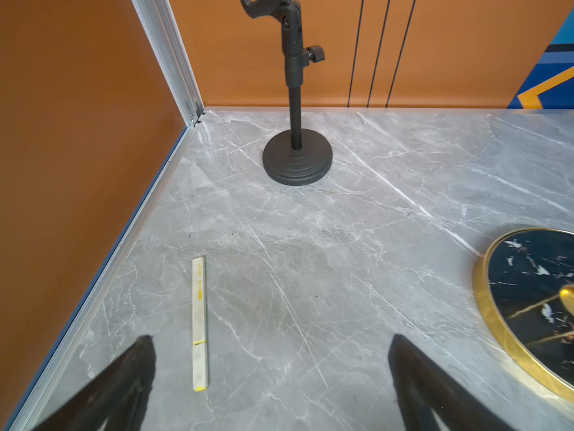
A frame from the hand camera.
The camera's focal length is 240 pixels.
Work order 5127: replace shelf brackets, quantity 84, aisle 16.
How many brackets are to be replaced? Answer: 84 brackets
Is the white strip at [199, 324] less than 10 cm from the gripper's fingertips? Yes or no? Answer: No.
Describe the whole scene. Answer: A grey, marble-patterned surface is bordered by orange panels at the left and back. A black stand with a round base is near the back, a thin pale strip lies on the left, and a round gold-rimmed object with a dark face is partly in view on the right. Two blurry dark gripper fingers show at the bottom.
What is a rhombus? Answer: A rhombus is a four-sided shape whose sides are all the same length.
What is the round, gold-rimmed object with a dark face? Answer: It looks like a clock
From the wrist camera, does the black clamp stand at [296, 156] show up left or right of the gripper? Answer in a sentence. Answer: To center on the black clamp stand at [296, 156], the arm must translate right.
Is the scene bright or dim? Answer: Bright
